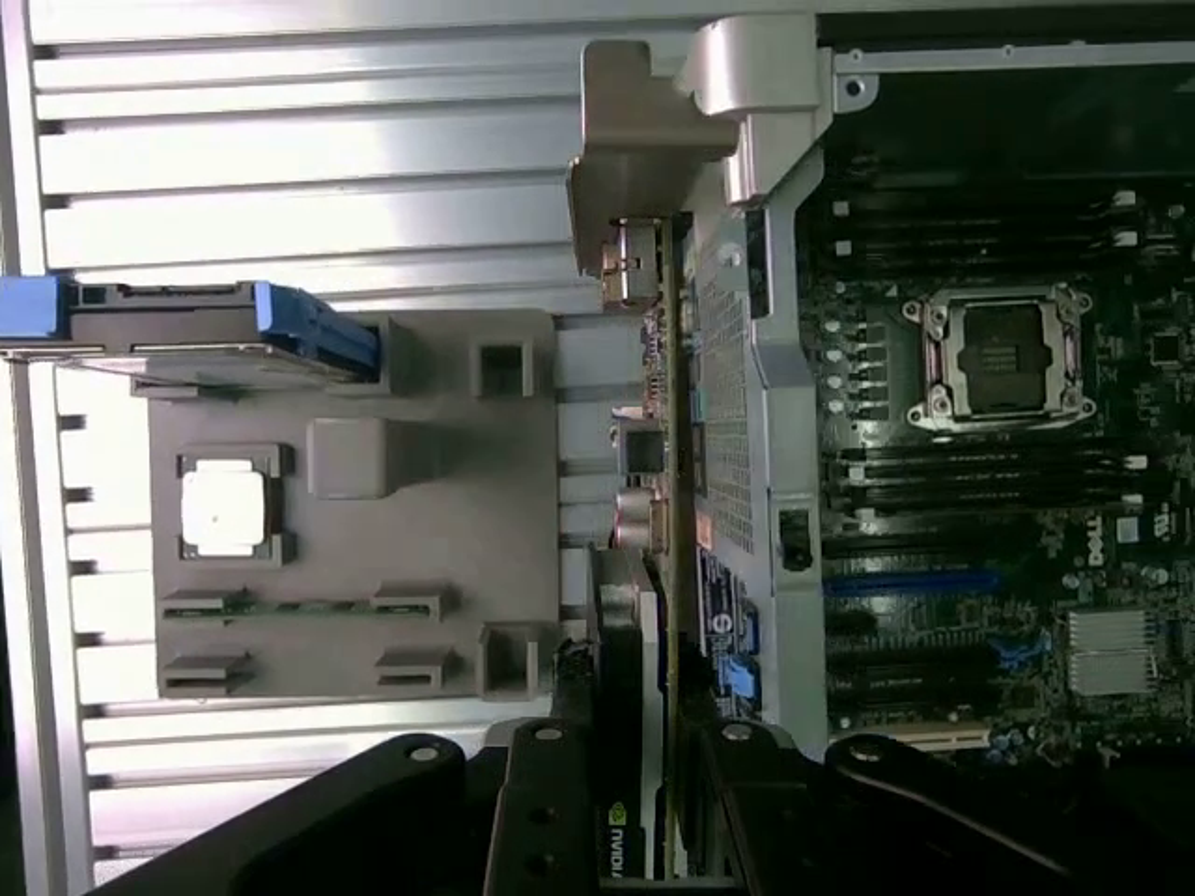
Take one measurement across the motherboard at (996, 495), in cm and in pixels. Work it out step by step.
Real size ~ 30.7 cm
Edge pixels: (996, 183), (996, 764)
Size in pixels = 764 - 183 = 581 px
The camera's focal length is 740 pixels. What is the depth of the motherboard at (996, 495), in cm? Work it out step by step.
Depth = focal length * real size / size in pixels = 740 * 30.7 / 581 = 39.1 cm
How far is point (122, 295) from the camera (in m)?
0.246
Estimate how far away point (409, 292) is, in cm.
40.3
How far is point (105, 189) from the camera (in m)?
0.400
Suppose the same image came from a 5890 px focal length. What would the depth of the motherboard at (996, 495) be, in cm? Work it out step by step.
Depth = focal length * real size / size in pixels = 5890 * 30.7 / 581 = 311.2 cm
